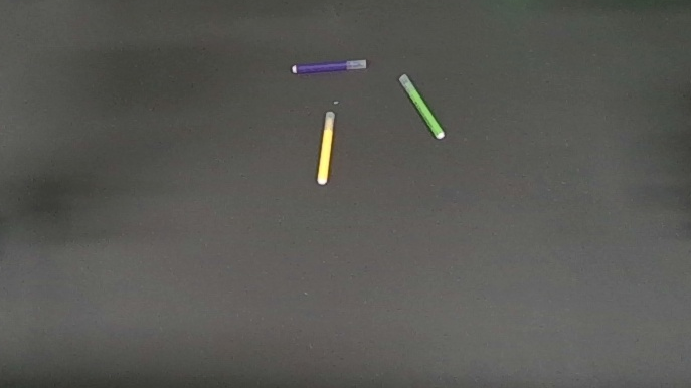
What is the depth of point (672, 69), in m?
1.145
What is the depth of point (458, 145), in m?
1.116
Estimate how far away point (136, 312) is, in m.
1.039
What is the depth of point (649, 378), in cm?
97.2
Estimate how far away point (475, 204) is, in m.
1.080
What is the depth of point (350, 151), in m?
1.120
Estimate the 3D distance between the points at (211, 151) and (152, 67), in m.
0.200
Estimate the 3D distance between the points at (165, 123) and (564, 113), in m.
0.692
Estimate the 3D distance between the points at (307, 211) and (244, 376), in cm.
27.9
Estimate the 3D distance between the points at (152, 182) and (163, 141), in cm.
7.7
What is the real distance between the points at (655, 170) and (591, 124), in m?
0.123
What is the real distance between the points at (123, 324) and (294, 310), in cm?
27.0
